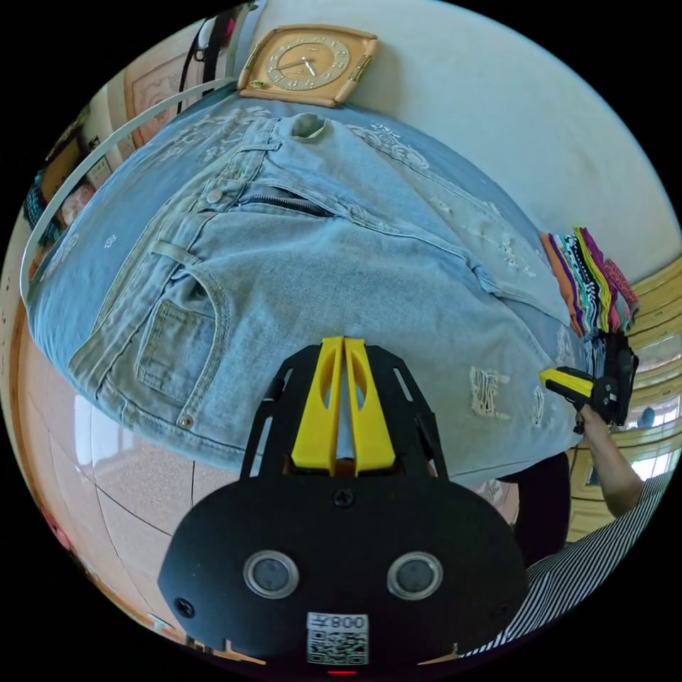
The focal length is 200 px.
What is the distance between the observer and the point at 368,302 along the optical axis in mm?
200

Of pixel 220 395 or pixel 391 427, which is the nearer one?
pixel 391 427

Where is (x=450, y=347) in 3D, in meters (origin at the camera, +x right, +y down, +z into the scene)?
(0.128, 0.001, 0.220)

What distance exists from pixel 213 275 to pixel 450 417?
11.28 inches

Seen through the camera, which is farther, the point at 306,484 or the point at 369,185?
the point at 369,185

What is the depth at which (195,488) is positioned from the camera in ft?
1.65

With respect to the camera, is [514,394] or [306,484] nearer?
[306,484]

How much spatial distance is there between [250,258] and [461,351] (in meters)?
0.26

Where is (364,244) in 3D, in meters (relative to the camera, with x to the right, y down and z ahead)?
(0.024, -0.117, 0.211)

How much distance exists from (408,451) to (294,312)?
15.0 centimetres

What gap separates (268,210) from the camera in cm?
18.6

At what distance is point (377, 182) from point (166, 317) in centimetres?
33.0

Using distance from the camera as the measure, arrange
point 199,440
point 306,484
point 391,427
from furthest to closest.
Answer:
1. point 199,440
2. point 391,427
3. point 306,484

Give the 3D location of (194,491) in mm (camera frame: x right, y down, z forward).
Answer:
(-559, 542, 498)

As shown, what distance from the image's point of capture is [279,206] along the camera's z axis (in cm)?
18.8

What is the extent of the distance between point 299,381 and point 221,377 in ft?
0.35

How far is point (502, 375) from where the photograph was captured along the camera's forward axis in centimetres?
24.7

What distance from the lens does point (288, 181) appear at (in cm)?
18.9

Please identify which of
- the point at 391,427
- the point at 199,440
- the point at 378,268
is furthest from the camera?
the point at 378,268

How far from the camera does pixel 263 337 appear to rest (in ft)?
0.54

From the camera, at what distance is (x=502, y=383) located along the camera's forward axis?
0.24 m

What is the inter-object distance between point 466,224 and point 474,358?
280 millimetres

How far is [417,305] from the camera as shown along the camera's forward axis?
0.701 ft
